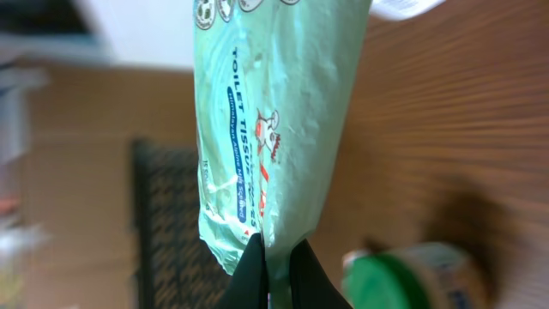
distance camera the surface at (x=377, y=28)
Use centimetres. approx. 28.3 cm
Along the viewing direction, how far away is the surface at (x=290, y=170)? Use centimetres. approx. 7.2 cm
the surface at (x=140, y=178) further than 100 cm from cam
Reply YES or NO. NO
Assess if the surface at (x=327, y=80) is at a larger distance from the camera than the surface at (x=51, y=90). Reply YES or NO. NO
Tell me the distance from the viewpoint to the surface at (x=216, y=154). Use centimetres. approx. 11.6 cm
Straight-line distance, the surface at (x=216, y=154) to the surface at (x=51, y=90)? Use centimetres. approx. 91.0 cm
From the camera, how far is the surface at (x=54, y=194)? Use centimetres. approx. 77.1 cm
